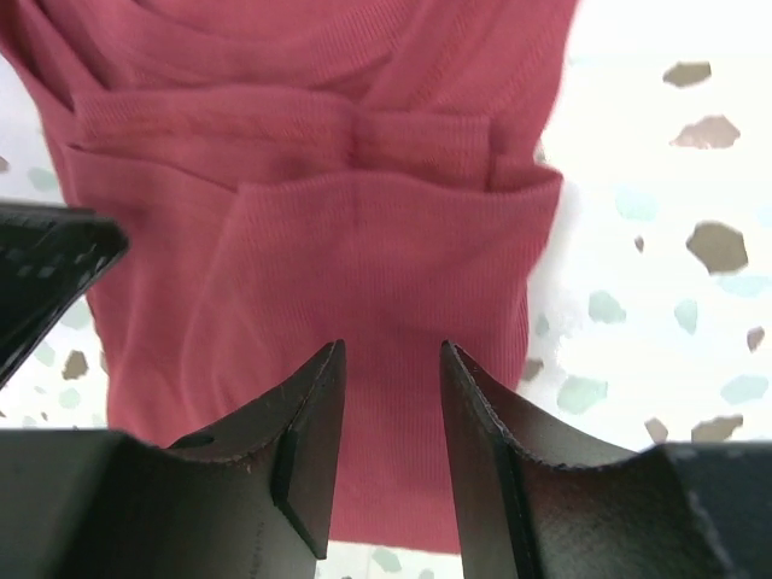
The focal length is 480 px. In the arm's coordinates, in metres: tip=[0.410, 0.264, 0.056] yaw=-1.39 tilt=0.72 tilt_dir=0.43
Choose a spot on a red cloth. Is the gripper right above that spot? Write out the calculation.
Red cloth: at (315, 169)
Going straight down, the gripper lands at: (409, 330)
Offset right in the picture ≈ -0.035 m
Offset up in the picture ≈ 0.059 m
Picture right, in the arm's axes = (cos(yaw), sin(yaw)) = (cos(-1.39), sin(-1.39)) = (0.180, -0.984)
Picture up, in the arm's axes = (-sin(yaw), cos(yaw)) = (0.984, 0.180)
Move = offset right × picture right + offset up × picture up = -0.035 × (0.180, -0.984) + 0.059 × (0.984, 0.180) = (0.052, 0.045) m
Goal = tip + move = (0.410, 0.264) + (0.052, 0.045) = (0.462, 0.309) m
Distance to move = √(0.052² + 0.045²) = 0.069 m
Lined up (within 0.02 m)? 0.069 ≥ 0.02, so no
